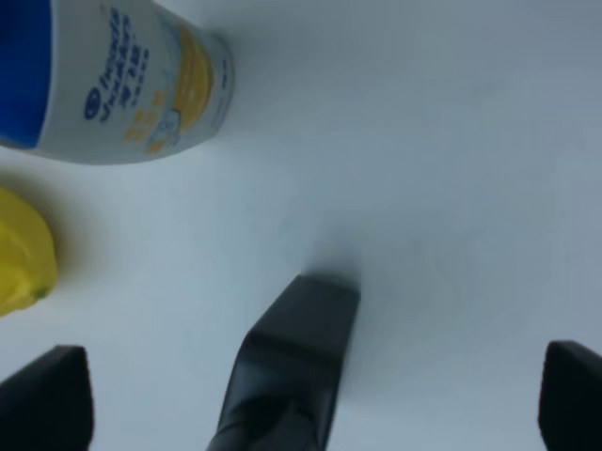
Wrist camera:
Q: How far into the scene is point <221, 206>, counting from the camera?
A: Around 282 mm.
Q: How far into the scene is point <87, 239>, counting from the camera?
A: Around 296 mm.
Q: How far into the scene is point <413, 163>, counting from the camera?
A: Around 266 mm.
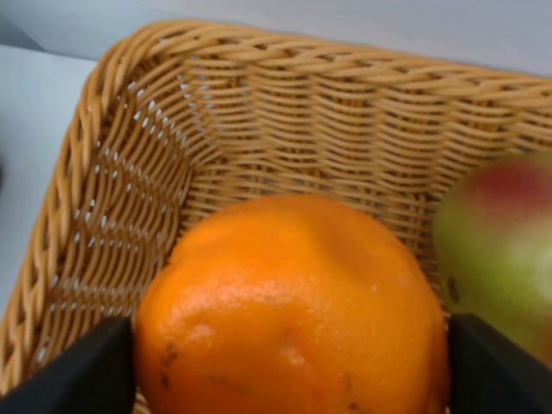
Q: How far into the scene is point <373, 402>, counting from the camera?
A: Around 90 mm.
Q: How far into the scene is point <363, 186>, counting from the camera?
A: Around 236 mm.
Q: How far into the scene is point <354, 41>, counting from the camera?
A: Around 208 mm.
